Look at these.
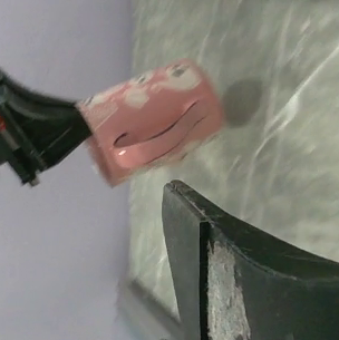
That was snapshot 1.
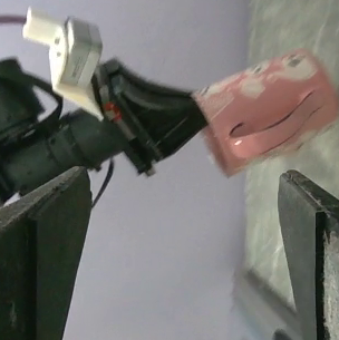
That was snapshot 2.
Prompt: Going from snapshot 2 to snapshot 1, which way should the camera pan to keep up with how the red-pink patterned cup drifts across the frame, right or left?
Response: Left.

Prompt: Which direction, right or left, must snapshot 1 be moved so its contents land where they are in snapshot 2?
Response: Right.

